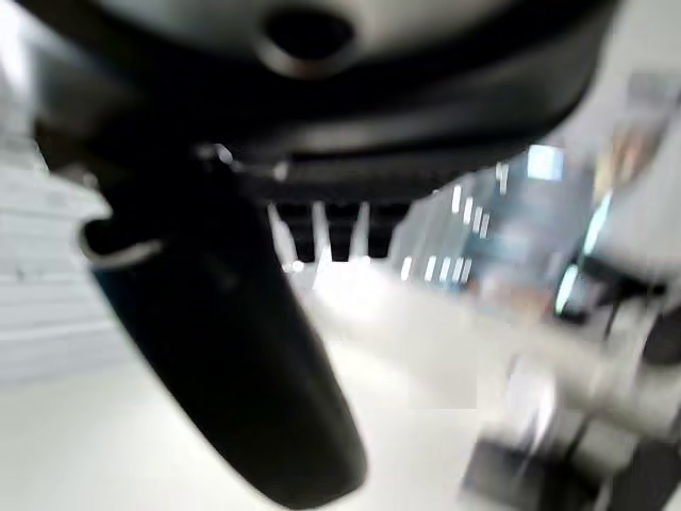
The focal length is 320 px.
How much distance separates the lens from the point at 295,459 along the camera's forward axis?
3.06 inches

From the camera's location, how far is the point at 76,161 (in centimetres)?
5.3

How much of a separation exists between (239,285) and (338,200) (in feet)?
0.10

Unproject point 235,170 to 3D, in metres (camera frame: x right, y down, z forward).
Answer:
(-0.019, -0.018, 0.060)

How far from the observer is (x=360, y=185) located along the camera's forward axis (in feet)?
0.21

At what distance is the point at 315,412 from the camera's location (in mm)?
74

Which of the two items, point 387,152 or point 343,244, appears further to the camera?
point 343,244

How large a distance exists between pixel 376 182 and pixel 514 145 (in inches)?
0.95

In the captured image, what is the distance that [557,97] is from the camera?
1.80 inches

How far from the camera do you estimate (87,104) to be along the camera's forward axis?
1.71 inches

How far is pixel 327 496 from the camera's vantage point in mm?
87

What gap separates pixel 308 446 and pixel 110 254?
0.06 metres

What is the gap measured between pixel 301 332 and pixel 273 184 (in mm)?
32

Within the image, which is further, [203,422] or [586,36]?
[203,422]

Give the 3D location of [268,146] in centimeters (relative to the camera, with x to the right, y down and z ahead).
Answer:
(-1.1, -1.8, 4.8)

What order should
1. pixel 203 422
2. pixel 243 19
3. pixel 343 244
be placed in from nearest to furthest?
pixel 243 19 < pixel 203 422 < pixel 343 244

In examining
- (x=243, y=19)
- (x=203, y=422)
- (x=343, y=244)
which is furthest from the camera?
(x=343, y=244)

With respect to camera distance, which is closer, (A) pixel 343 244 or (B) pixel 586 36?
(B) pixel 586 36

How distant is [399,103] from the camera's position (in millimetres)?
44

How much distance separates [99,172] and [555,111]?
0.07 meters

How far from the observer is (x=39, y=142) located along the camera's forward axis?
0.172 ft

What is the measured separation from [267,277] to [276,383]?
0.02 m

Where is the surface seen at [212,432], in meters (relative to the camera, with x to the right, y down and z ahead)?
(-0.026, 0.034, 0.066)
